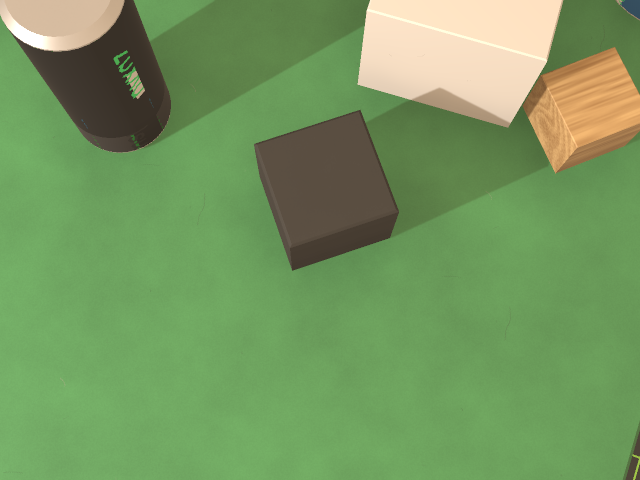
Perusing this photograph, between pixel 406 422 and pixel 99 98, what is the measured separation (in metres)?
0.220

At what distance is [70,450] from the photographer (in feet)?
1.498

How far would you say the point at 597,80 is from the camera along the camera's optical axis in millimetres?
461

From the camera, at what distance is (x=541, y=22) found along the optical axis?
0.420m

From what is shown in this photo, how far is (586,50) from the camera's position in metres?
0.511

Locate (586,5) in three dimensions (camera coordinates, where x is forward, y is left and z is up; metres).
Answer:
(0.518, -0.153, 0.134)

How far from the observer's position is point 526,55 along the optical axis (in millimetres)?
417

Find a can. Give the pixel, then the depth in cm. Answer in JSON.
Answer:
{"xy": [95, 67], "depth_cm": 38.9}

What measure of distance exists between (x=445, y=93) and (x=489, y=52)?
59 millimetres

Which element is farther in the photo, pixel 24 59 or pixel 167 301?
pixel 24 59

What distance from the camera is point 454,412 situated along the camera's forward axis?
46.3 centimetres

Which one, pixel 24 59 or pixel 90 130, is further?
pixel 24 59

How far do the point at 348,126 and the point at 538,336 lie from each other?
0.149 m

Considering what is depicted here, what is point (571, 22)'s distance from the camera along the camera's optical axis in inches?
20.29

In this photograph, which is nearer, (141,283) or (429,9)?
(429,9)

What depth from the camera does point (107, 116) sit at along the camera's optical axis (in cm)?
43.9

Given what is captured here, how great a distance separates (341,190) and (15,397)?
0.198m

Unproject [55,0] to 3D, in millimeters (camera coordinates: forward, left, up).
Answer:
(368, 108, 98)
